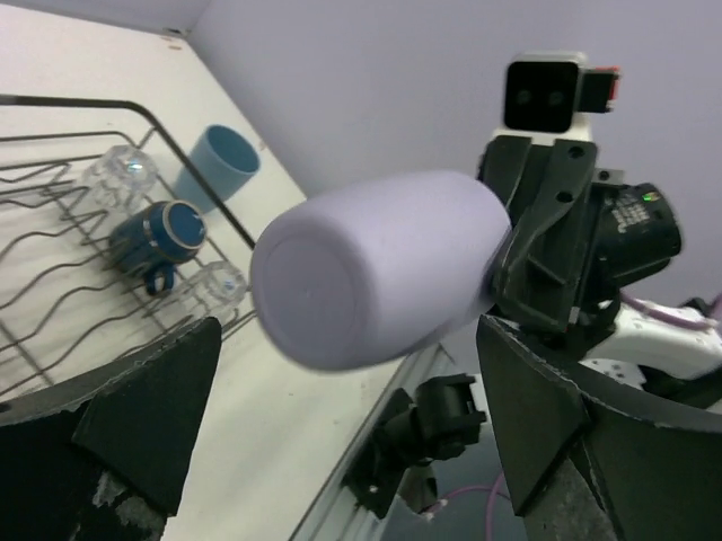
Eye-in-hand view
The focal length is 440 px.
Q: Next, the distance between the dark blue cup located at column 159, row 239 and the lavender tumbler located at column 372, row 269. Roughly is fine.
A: 0.33 m
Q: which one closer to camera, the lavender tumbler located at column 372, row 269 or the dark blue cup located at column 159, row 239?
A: The lavender tumbler
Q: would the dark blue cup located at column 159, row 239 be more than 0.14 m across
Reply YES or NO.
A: NO
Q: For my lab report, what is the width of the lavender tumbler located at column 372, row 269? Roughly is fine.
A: 0.06 m
